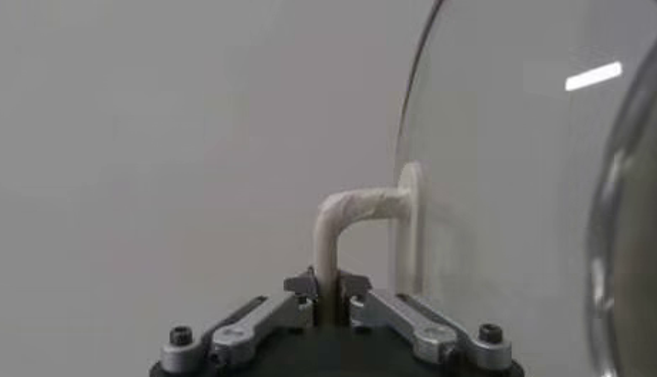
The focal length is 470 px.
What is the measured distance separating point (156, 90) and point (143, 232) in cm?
18.3

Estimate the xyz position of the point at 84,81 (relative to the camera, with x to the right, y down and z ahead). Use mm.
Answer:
(-320, -140, 591)

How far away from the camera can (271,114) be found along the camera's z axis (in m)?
0.584

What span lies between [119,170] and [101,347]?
8.46 inches

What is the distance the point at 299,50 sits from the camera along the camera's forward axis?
58.8 centimetres

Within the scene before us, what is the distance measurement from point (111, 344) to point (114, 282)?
7.2cm

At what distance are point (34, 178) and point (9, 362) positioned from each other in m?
0.221

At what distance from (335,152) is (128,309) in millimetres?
310

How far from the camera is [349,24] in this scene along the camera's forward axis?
58.4 cm

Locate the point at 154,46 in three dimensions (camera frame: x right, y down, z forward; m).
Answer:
(-0.227, -0.186, 0.594)

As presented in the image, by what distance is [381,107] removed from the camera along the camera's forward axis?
0.579 m

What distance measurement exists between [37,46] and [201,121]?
0.244 meters

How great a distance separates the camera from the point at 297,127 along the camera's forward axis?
0.582 metres

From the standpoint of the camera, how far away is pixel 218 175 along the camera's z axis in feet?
1.889

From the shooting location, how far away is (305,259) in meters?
0.557

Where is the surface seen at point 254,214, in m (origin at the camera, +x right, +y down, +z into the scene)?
(-0.091, 0.031, 0.568)

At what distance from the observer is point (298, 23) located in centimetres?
58.8

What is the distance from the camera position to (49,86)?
57.9 centimetres
